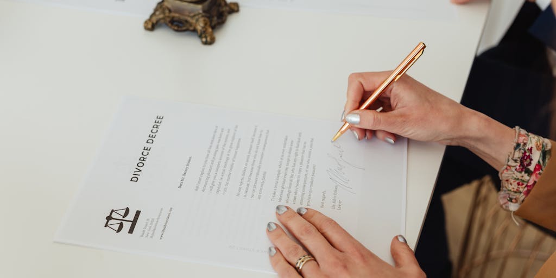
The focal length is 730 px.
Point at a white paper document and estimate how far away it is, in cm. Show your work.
Position in the image: (230, 183)
Edge pixels: (80, 186), (402, 178)
Size in pixels = sqrt((402 - 80)^2 + (186 - 178)^2) = 322 px
True size: about 28.0 cm
Distance from the camera = focal length * true size / size in pixels = 730 * 28.0 / 322 = 63.5 cm
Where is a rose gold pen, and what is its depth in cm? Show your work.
Position in the image: (387, 82)
Edge pixels: (332, 141), (424, 44)
Size in pixels = sqrt((424 - 332)^2 + (141 - 44)^2) = 134 px
True size: about 11.9 cm
Distance from the camera = focal length * true size / size in pixels = 730 * 11.9 / 134 = 64.8 cm
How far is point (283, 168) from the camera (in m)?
0.646
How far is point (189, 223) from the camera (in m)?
0.608
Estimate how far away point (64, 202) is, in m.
0.623
